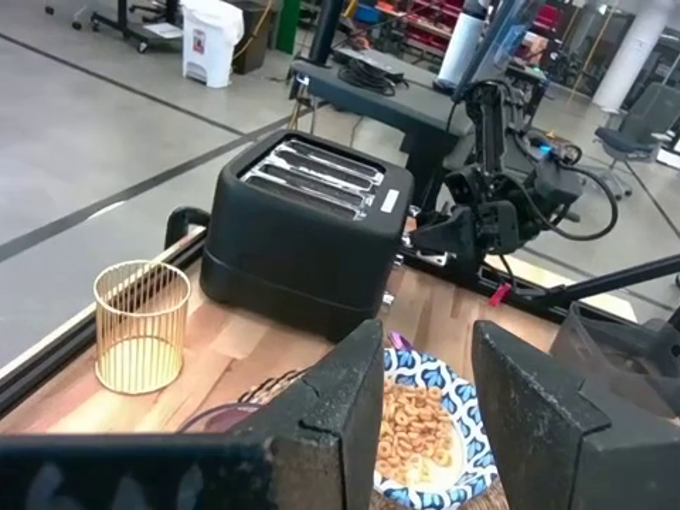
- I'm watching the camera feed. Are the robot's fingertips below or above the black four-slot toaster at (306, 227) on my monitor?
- below
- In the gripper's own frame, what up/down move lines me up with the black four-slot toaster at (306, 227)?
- 8.2 centimeters down
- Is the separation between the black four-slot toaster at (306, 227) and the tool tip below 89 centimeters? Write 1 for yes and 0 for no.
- 1
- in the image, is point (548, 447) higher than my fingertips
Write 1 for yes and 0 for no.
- 0
